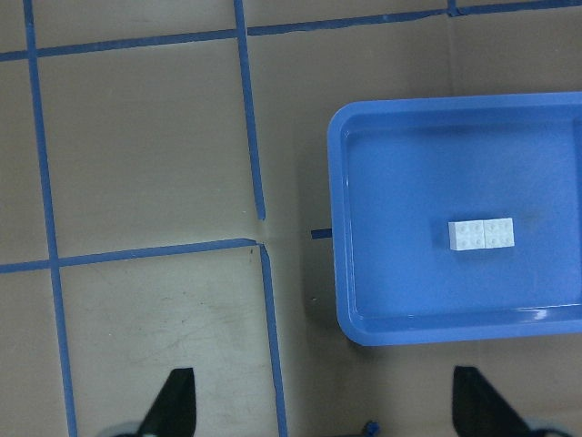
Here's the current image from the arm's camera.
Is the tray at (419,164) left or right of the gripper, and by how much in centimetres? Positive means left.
-13.4
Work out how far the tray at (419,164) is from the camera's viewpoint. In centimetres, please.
48.9
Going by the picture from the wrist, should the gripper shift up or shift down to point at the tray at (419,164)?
up
